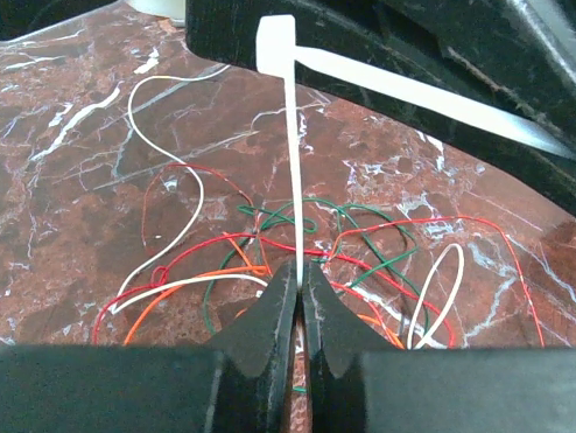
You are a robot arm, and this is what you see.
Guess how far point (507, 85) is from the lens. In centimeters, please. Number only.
7.8
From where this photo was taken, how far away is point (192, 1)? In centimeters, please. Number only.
9.8
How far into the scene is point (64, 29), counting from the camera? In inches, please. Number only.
20.0
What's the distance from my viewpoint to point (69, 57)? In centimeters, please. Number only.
46.7
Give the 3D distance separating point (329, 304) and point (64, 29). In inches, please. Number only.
20.8
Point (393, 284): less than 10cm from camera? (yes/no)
No.
